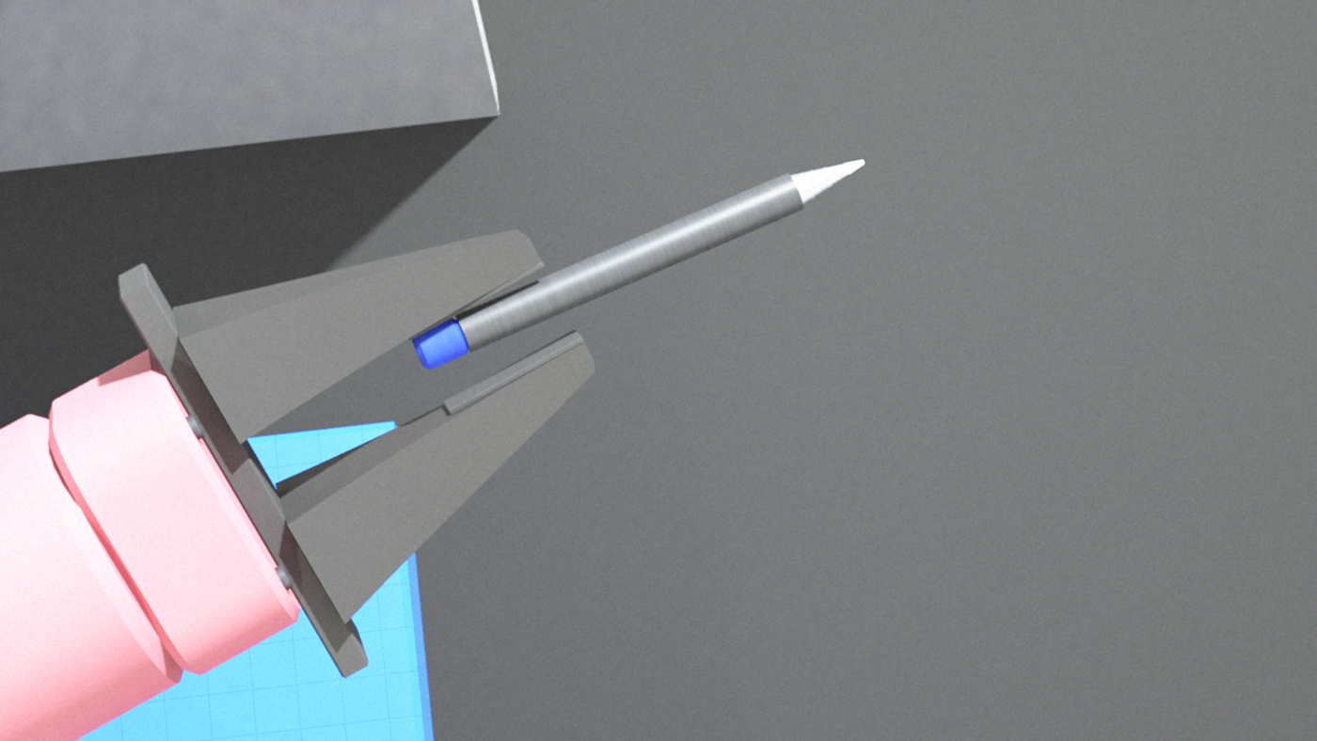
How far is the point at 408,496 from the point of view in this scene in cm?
48.8

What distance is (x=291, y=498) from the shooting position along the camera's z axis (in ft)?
1.613

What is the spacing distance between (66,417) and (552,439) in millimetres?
961

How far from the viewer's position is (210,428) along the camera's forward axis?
47.5 cm

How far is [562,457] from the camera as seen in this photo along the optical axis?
1427 mm

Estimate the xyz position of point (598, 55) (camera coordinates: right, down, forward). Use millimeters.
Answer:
(-35, -184, 1472)

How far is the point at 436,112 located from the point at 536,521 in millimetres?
242

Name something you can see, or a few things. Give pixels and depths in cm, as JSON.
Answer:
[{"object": "pen", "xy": [625, 264], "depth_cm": 49.3}]

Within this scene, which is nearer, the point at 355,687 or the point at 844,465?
the point at 355,687

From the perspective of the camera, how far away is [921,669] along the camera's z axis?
140.4 centimetres

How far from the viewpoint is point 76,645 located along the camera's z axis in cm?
45.9

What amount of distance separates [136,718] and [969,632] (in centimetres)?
81.3

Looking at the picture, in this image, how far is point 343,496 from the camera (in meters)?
0.483

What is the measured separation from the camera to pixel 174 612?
46.7 cm

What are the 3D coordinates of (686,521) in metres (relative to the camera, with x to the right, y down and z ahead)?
(0.016, 0.085, 1.420)

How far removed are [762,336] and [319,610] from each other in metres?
0.963

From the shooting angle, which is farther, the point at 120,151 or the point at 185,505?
the point at 120,151
